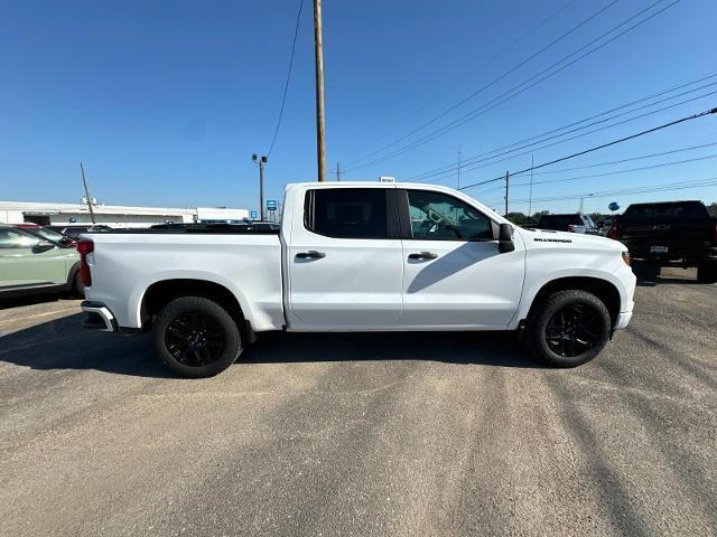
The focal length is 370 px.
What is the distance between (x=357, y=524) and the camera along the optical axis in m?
1.95

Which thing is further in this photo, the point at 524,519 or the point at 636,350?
the point at 636,350

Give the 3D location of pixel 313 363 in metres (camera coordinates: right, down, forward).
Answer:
(-0.49, 1.02, 4.04)

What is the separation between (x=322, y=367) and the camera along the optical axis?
392cm

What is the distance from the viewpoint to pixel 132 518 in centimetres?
200

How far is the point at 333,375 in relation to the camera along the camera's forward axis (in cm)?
372

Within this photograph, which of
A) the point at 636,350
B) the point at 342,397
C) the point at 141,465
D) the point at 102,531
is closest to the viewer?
the point at 102,531

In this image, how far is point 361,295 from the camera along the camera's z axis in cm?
359

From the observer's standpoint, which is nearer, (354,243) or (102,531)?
(102,531)

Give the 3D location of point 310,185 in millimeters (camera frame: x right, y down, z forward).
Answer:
(-473, -829, 3721)

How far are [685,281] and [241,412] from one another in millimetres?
10545

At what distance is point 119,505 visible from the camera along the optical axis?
2.09 meters

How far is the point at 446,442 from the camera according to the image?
8.64 feet

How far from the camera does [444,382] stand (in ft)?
11.7

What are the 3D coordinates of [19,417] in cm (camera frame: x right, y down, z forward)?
(-272, 120, 301)

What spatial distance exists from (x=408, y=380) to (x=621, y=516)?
1860 mm

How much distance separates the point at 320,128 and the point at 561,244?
30.9ft

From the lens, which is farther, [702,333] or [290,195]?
[702,333]

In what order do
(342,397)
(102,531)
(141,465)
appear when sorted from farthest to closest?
(342,397)
(141,465)
(102,531)

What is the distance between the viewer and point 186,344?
11.9 feet

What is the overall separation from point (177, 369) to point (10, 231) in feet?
19.4

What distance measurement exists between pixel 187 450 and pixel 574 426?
2.80 m

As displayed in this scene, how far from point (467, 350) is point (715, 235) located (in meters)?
7.10
